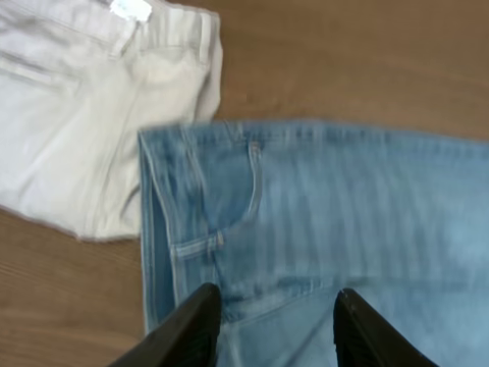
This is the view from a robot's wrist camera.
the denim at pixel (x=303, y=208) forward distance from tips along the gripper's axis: 23.8 cm.
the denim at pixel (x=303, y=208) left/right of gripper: Right.
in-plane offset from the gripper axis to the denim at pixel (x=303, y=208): Right by 2.5 cm / down by 10.8 cm.
